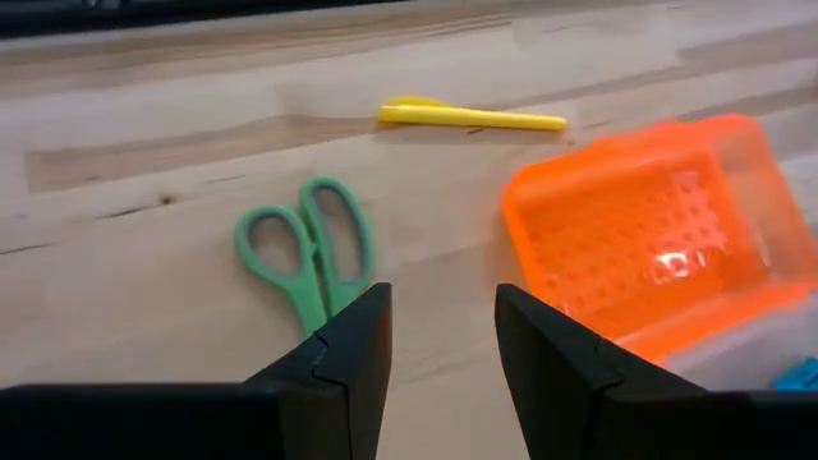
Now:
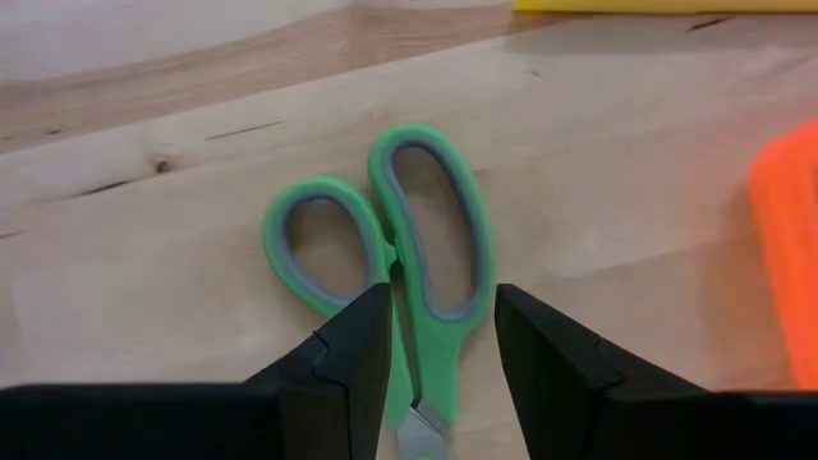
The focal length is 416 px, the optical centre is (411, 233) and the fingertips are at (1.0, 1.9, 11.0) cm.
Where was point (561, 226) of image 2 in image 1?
[409, 233]
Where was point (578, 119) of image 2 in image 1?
[413, 176]
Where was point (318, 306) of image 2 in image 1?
[274, 281]
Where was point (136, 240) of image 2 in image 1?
[145, 245]
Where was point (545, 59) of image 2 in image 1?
[395, 145]
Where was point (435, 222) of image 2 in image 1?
[339, 231]
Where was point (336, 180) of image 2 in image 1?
[282, 206]
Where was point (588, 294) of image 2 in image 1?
[426, 270]
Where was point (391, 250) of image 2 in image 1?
[313, 246]
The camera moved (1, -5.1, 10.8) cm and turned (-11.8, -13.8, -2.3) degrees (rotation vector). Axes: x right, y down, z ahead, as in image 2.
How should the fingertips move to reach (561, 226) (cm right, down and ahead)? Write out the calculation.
Match in image 1: (409, 233)
Lens distortion: small
Corrected for the turn = (409, 233) rotated by (11.8, 13.8, 2.3) degrees = (514, 146)
Disparity in y = 146 − 226 = -80 px
Pixels from centre = 146 − 233 = -87 px
Depth = (focal length × move down − pixels from centre × move ahead) / disparity = (416 × (-5.1) − (-87) × 10.8) / (-80) = (-2121.6 − (-939.6)) / (-80) = -1182 / (-80) = 14.8 cm
Right of the camera = (x − centre x) × depth / focal length = (561 − 411) × 14.8 / 416 = 5.3 cm
Down from the camera = (y − centre y) × depth / focal length = (226 − 233) × 14.8 / 416 = -0.2 cm
Offset = (right, down, depth) − fingertips = (5.3, -0.2, 14.8) − (1.0, 1.9, 11.0) = (4.3, -2.1, 3.8) cm
Between the fingers? no
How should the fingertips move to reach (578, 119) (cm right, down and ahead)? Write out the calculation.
Match in image 1: (413, 176)
Lens distortion: small
Corrected for the turn = (413, 176) rotated by (11.8, 13.8, 2.3) degrees = (523, 83)
Disparity in x = 523 − 578 = -55 px
Pixels from centre = 523 − 411 = 112 px
Depth = (focal length × move right − pixels from centre × move ahead) / disparity = (416 × 1 − 112 × 10.8) / (-55) = (416 − 1209.6) / (-55) = -793.6 / (-55) = 14.4 cm
Right of the camera = (x − centre x) × depth / focal length = (578 − 411) × 14.4 / 416 = 5.8 cm
Down from the camera = (y − centre y) × depth / focal length = (119 − 233) × 14.4 / 416 = -3.9 cm
Offset = (right, down, depth) − fingertips = (5.8, -3.9, 14.4) − (1.0, 1.9, 11.0) = (4.8, -5.8, 3.4) cm
Between the fingers? no
